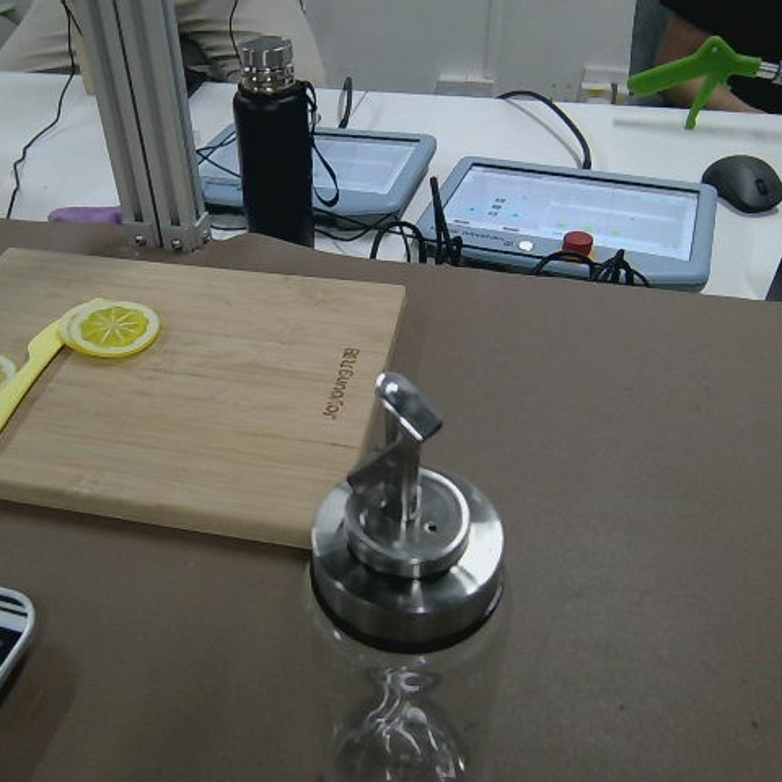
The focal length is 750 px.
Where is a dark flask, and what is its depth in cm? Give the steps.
Pixel: (271, 105)
Endpoints: (238, 144), (310, 140)
Span in the image = sqrt((310 - 238)^2 + (144 - 140)^2) = 72 px
Physical span ≈ 6.8 cm
Depth = focal length * physical span / span in the image = 750 * 6.8 / 72 = 70.8 cm
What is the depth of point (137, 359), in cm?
49.9
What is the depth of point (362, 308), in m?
0.536
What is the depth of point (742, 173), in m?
0.888
